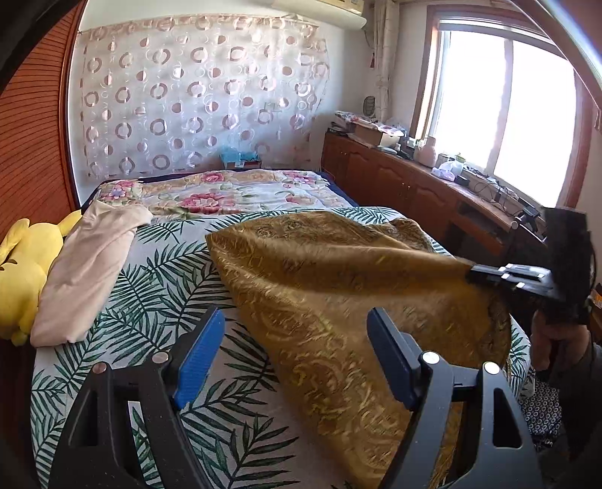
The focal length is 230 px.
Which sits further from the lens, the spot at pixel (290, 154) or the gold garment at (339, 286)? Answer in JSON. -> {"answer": "spot at pixel (290, 154)"}
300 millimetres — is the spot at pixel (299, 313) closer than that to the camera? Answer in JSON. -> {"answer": true}
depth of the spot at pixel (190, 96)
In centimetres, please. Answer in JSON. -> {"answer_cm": 142.0}
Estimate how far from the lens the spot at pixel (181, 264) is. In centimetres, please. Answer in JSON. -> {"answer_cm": 27.0}
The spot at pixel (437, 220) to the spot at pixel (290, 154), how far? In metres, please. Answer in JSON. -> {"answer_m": 1.456}
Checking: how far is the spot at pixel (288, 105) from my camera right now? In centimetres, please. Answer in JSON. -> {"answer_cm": 178.3}
